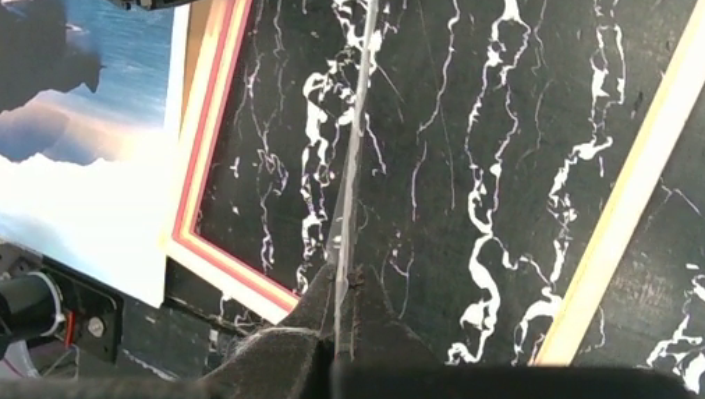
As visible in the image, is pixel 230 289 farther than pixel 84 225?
No

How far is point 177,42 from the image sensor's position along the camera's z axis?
1.643 feet

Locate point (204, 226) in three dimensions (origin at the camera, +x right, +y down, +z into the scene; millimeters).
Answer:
(-125, 23, 515)

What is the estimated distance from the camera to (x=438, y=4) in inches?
15.28

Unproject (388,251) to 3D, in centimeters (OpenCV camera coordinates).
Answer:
(2.5, 3.7, 42.6)

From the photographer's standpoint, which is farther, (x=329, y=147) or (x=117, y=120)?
(x=117, y=120)

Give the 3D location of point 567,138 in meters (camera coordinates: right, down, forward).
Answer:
(0.128, -0.036, 0.355)

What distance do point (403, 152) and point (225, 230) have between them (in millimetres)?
176

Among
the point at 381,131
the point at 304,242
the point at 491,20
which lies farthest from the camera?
the point at 304,242

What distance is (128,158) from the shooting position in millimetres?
546

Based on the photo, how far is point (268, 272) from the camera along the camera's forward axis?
19.02 inches

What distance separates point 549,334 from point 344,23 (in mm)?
250

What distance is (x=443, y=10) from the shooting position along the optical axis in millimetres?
386

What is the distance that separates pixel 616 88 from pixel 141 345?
46.6cm

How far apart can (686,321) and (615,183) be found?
0.286 ft

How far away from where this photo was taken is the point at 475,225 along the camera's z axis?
0.39 m

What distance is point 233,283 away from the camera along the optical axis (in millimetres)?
498

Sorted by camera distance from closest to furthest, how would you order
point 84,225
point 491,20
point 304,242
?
1. point 491,20
2. point 304,242
3. point 84,225

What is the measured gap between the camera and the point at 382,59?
413mm

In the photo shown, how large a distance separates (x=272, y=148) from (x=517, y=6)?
0.682 ft

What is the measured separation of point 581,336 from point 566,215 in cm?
7.5

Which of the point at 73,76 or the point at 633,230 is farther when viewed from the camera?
the point at 73,76

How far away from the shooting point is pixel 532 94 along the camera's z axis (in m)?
0.36
